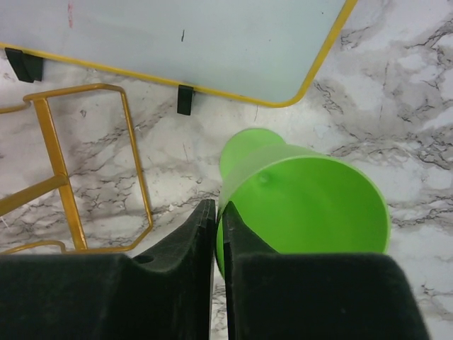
<question>how far left-right is the whiteboard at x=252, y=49 relative to the hand
Measure in cm. Positive means right.</question>
<answer>2.4</answer>
<question>How far must you still advance to be level with the whiteboard (cm)?</question>
<answer>11.7</answer>
